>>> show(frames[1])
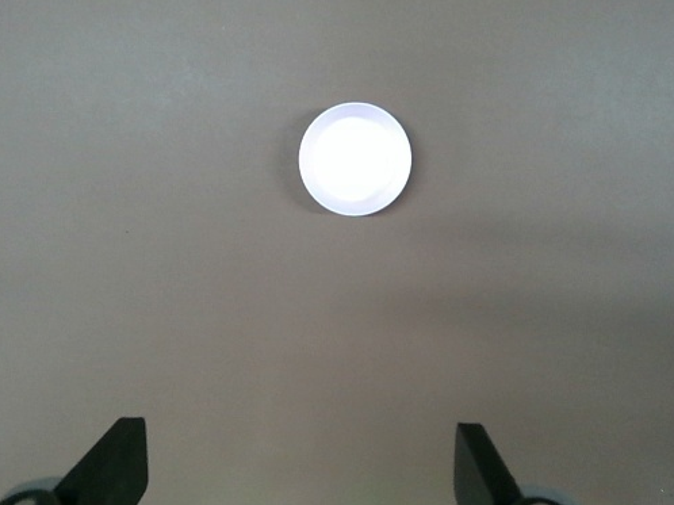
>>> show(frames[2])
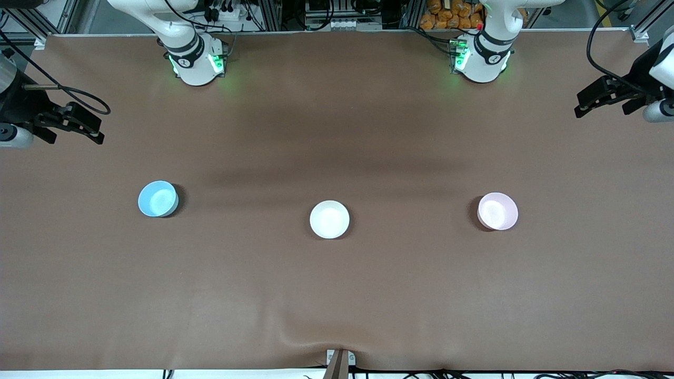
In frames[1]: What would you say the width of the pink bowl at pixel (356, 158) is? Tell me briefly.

About 126 mm across.

